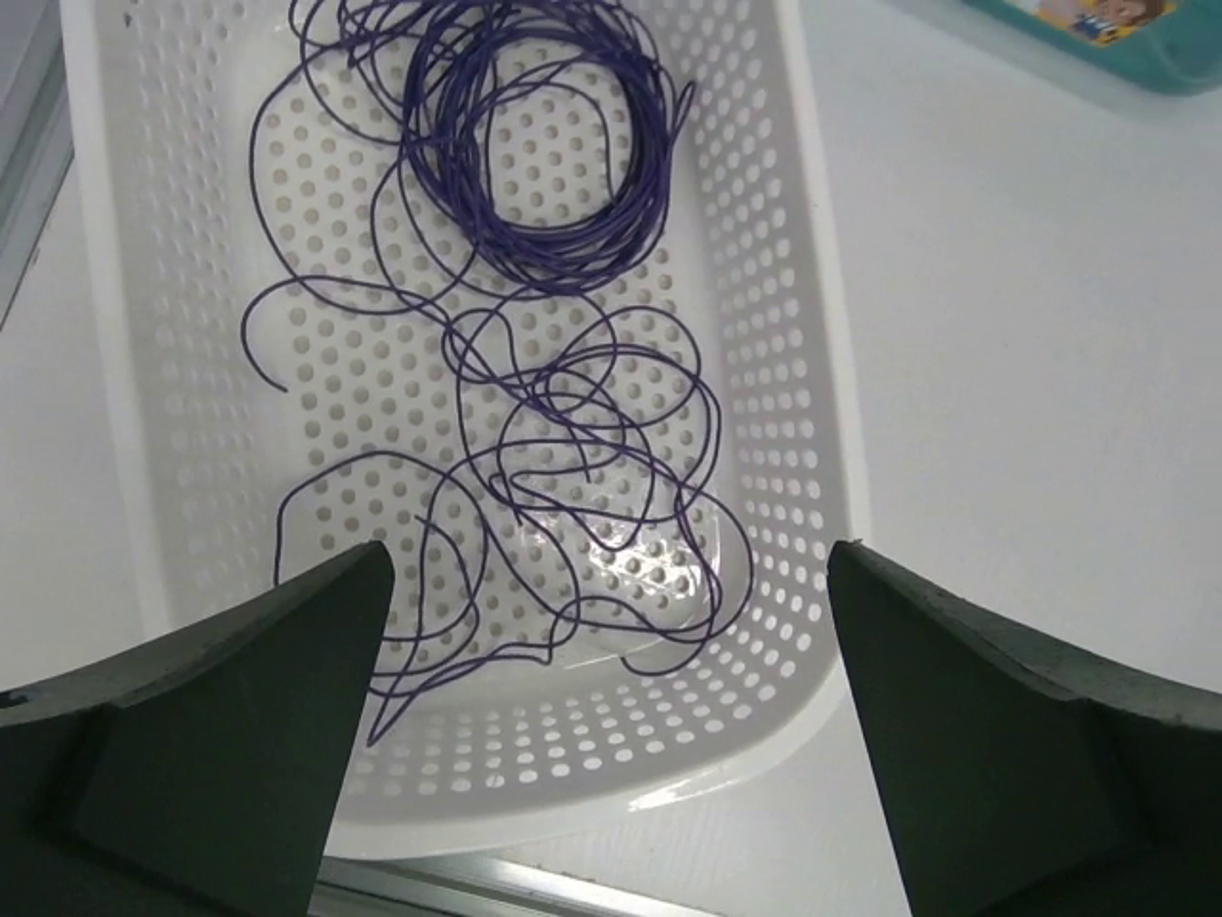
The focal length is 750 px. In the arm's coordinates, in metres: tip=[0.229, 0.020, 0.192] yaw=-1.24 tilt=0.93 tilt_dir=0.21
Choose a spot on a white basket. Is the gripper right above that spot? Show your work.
White basket: at (524, 753)
Going straight down, the gripper lands at: (547, 525)
Offset right in the image ≈ -0.012 m
Offset up in the image ≈ -0.082 m
Image right, in the arm's axes = (cos(yaw), sin(yaw)) = (cos(-1.24), sin(-1.24)) = (0.325, -0.946)
Image up, in the arm's axes = (-sin(yaw), cos(yaw)) = (0.946, 0.325)
Move = offset right · image right + offset up · image up = -0.012 · (0.325, -0.946) + (-0.082) · (0.946, 0.325) = (-0.081, -0.015) m
Target = tip + move = (0.229, 0.020) + (-0.081, -0.015) = (0.148, 0.005) m
Distance to move = √((-0.081)² + (-0.015)²) = 0.082 m
Lined up (within 0.02 m)? 0.082 ≥ 0.02, so no
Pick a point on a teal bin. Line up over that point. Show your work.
Teal bin: at (1156, 42)
Going straight down, the gripper lands at: (547, 525)
Offset right in the image ≈ 0.284 m
Offset up in the image ≈ 0.225 m
Image right, in the arm's axes = (cos(yaw), sin(yaw)) = (cos(-1.24), sin(-1.24)) = (0.325, -0.946)
Image up, in the arm's axes = (-sin(yaw), cos(yaw)) = (0.946, 0.325)
Move = offset right · image right + offset up · image up = 0.284 · (0.325, -0.946) + 0.225 · (0.946, 0.325) = (0.305, -0.196) m
Target = tip + move = (0.229, 0.020) + (0.305, -0.196) = (0.534, -0.176) m
Distance to move = √(0.305² + (-0.196)²) = 0.363 m
Lined up before moving (within 0.02 m)? 0.363 ≥ 0.02, so no
